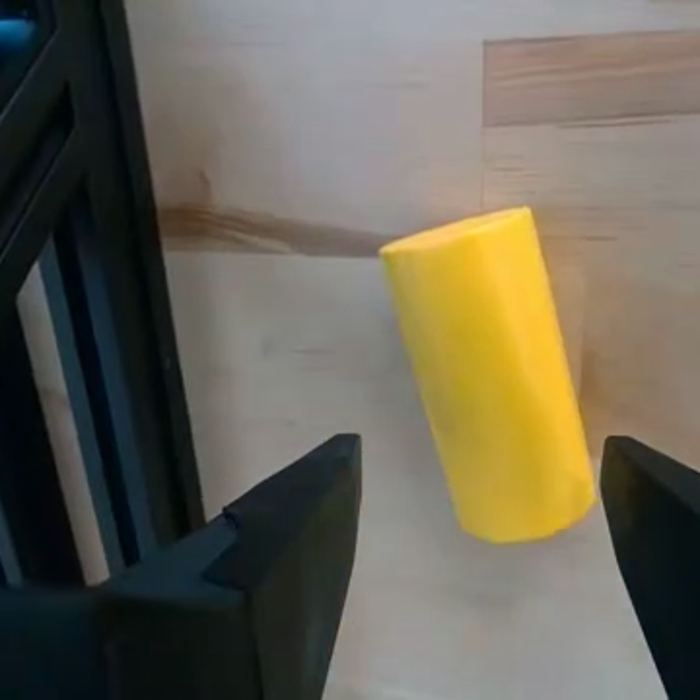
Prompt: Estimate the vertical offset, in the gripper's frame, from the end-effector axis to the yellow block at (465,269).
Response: up: 32 millimetres

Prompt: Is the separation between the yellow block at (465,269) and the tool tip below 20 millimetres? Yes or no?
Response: no

